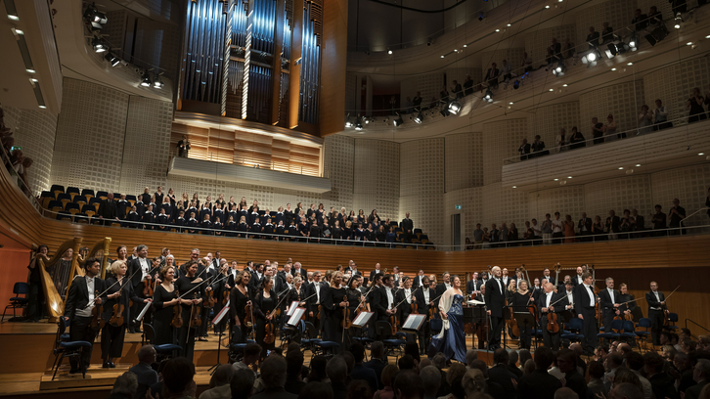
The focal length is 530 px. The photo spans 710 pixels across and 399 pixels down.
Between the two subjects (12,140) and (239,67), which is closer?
(12,140)

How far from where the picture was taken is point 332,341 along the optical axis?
8347mm

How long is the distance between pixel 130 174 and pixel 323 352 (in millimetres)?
12397

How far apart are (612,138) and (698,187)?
9.39ft

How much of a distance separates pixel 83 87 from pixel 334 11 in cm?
948

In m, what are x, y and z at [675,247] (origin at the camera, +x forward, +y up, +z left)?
(13.59, -1.26, -8.30)

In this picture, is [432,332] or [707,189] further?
[707,189]

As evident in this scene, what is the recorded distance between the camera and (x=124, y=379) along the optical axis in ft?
11.1

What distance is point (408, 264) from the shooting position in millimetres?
18707

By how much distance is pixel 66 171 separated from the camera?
17195 mm

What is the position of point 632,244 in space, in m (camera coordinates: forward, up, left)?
(14.50, -1.26, -7.66)

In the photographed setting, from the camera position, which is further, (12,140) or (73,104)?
(73,104)

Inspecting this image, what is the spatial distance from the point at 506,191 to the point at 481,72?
16.9ft

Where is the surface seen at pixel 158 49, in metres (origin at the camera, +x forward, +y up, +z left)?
(19.51, 5.52, 7.20)

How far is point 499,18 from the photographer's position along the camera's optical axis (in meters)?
19.0

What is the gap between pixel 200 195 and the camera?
1928 cm

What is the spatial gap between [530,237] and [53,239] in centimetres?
1412

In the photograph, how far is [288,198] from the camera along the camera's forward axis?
2084 centimetres

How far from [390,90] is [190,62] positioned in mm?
9821

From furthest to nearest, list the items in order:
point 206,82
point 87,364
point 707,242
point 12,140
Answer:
point 206,82
point 707,242
point 12,140
point 87,364

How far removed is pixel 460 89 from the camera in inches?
812

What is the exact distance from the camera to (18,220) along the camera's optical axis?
10254 millimetres

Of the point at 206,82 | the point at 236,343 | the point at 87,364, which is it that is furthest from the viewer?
the point at 206,82
